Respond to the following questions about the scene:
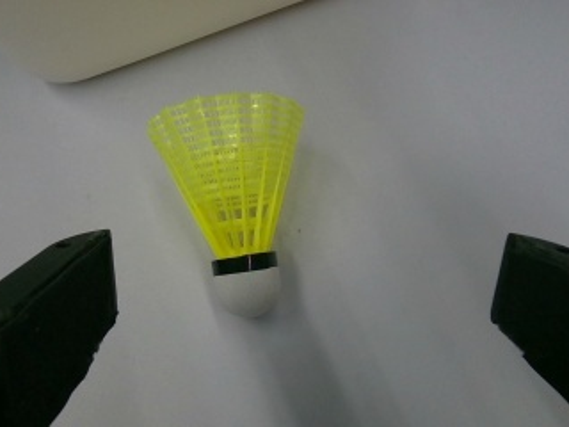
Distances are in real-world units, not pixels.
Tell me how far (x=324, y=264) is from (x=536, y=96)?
0.139m

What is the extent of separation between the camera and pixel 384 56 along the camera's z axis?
0.213 m

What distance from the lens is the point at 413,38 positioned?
21.7 centimetres

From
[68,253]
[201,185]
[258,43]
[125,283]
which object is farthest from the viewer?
[258,43]

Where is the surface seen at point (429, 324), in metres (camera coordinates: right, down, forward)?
(0.059, 0.045, 0.160)

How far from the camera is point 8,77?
0.708ft

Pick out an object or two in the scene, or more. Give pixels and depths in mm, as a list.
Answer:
- shuttlecock (239, 209): 143 mm

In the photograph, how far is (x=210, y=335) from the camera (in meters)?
0.160

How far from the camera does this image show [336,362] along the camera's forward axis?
15.5 centimetres

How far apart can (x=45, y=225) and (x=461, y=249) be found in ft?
0.634

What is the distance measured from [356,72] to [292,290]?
0.401 ft

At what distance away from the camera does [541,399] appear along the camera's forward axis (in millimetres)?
149

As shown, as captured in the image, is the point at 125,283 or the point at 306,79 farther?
the point at 306,79

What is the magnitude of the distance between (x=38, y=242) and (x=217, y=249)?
0.096m

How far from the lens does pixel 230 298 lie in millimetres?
147

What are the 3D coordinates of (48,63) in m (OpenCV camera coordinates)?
(-0.118, -0.075, 0.186)

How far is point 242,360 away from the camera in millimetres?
156

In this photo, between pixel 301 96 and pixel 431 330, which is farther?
pixel 301 96
